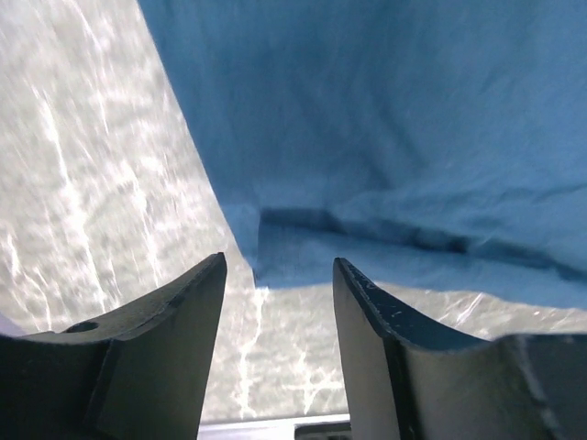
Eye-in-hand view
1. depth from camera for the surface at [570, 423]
Close to 2.9 cm.
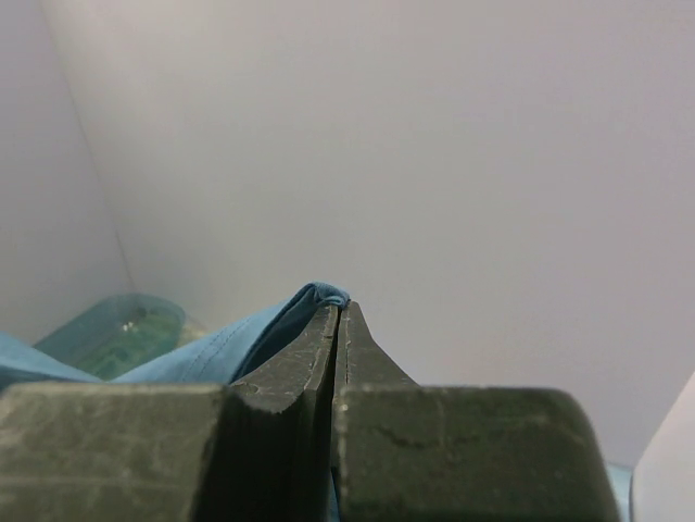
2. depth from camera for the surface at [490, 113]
Close to 58.4 cm.
